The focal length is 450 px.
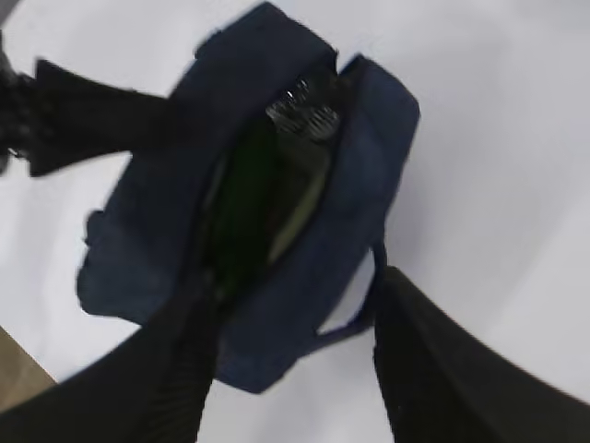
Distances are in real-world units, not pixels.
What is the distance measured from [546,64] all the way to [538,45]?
0.065 feet

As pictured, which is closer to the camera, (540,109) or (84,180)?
(540,109)

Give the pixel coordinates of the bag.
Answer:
(304, 278)

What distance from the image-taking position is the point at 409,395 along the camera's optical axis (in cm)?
9.1

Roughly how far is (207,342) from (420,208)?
0.346 metres

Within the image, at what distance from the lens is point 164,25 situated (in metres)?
0.608

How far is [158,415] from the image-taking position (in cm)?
7.2

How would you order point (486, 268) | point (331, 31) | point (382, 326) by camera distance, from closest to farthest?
point (382, 326) → point (486, 268) → point (331, 31)

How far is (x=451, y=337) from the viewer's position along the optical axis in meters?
0.085

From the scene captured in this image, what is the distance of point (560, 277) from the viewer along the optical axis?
371 millimetres

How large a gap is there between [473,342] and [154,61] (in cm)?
60.1

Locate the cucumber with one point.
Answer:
[247,208]

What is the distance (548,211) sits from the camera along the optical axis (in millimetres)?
385

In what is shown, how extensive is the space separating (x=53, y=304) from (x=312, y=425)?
35.8cm

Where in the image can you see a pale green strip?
[303,206]

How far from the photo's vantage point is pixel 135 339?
0.084 m

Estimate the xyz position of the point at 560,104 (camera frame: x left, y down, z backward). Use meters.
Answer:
(-0.231, -0.087, -0.399)

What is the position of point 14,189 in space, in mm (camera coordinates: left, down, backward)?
(397, -21, -641)

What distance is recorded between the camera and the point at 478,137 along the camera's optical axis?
0.420 metres

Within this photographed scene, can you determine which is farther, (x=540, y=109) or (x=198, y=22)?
(x=198, y=22)
